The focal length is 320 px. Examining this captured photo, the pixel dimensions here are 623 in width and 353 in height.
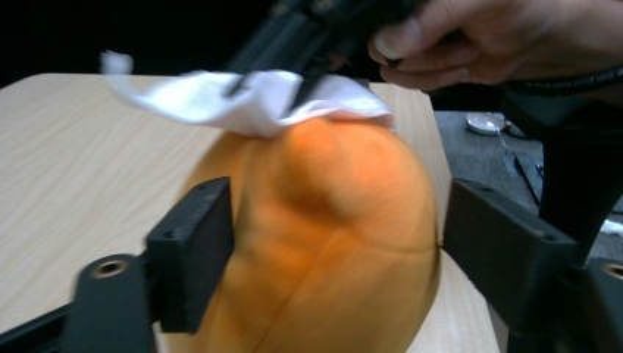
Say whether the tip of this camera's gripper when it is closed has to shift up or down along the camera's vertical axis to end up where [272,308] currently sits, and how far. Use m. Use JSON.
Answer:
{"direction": "down", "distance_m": 0.033}

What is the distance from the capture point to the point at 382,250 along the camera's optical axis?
96 mm

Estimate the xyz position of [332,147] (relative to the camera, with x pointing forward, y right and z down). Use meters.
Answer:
(0.101, 0.007, -0.009)

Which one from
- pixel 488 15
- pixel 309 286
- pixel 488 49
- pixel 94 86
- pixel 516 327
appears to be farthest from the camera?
pixel 94 86

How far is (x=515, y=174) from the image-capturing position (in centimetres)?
130.1

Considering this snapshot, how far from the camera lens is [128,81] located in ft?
1.514

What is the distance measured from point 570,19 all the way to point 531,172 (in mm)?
1357

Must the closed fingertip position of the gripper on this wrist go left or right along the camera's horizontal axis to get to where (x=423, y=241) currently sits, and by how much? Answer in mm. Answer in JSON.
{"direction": "right", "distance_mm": 21}

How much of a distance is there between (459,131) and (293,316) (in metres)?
1.657

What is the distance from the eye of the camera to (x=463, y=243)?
0.089 m

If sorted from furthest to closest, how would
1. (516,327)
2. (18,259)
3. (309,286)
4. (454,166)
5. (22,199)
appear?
1. (454,166)
2. (22,199)
3. (18,259)
4. (309,286)
5. (516,327)

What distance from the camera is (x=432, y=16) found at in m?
0.133

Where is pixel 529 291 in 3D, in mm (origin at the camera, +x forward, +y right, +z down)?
(67, 46, 24)

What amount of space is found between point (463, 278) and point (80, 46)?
121.7cm

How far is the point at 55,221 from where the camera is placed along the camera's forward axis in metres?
0.248

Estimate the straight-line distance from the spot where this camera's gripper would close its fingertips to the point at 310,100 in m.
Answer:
0.037

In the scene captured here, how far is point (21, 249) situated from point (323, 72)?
10.05 inches

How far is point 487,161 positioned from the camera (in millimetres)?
1374

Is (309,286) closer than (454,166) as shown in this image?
Yes

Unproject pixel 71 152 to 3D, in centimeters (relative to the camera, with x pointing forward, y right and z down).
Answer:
(32.3, -24.5, -2.5)

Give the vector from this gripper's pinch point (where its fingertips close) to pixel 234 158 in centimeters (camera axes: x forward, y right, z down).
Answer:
(0.0, -3.7, -1.4)

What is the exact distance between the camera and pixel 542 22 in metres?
0.157

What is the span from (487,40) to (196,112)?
0.505ft

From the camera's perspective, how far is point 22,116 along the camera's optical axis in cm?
38.5

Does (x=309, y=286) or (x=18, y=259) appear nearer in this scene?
(x=309, y=286)

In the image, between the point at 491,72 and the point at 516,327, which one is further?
the point at 491,72

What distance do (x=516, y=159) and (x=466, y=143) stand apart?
21.3 cm
